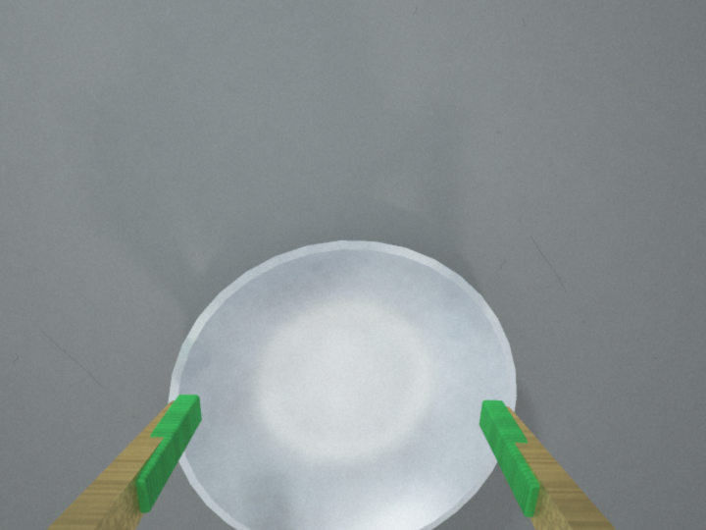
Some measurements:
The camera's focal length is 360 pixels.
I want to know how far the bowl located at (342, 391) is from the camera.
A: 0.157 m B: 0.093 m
A
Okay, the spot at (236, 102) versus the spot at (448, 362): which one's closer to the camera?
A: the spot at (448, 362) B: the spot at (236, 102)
B
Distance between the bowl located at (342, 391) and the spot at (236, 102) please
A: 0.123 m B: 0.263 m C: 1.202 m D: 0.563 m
A
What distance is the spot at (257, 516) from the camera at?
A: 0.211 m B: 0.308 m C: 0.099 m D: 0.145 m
D
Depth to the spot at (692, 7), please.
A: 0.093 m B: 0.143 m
B
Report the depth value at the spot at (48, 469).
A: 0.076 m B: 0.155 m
B
